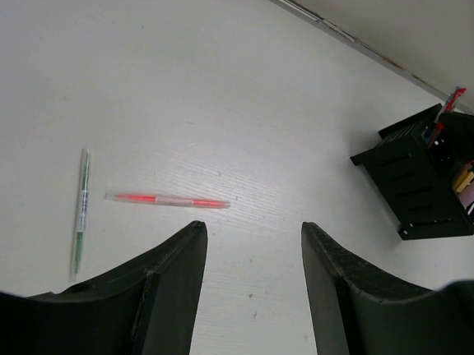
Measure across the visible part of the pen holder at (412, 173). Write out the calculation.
Actual size ≈ 21.9 cm
Edges: (392, 125), (457, 235)
Size in pixels = √((457 − 392)² + (235 − 125)²) = 128 px
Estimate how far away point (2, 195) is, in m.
0.33
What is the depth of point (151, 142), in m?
0.41
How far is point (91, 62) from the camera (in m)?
0.40
